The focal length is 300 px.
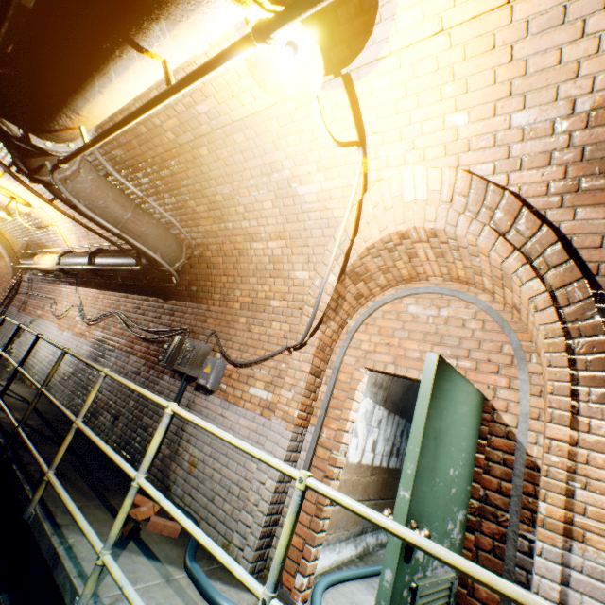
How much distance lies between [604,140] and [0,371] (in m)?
13.2

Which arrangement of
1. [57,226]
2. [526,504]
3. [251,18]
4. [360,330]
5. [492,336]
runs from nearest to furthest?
[251,18]
[526,504]
[492,336]
[360,330]
[57,226]

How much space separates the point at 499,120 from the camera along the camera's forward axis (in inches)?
79.1

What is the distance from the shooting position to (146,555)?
254cm

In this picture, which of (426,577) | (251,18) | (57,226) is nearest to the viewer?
(251,18)

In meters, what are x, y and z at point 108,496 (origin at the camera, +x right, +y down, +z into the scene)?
(-2.09, 2.09, 3.25)

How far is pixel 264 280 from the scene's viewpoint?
3953 millimetres

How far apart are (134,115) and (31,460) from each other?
4.02m

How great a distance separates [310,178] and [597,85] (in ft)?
6.78

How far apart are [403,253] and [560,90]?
1.49 meters

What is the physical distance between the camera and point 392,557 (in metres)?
1.59

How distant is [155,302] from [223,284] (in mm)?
2016

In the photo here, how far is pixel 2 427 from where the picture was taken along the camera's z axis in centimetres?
402

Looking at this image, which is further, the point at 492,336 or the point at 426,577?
the point at 492,336

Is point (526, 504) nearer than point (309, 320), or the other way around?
point (526, 504)

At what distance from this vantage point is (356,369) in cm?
322

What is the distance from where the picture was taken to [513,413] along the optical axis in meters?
2.39

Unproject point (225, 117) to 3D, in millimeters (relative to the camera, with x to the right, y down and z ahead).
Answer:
(-728, -1747, 2859)

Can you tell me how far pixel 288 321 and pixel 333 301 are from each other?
74 cm

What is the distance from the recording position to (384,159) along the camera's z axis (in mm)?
2549

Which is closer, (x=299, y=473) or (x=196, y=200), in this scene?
(x=299, y=473)

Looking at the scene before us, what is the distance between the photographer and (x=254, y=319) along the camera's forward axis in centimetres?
405

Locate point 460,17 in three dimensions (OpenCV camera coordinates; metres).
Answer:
(0.88, -1.58, 1.67)
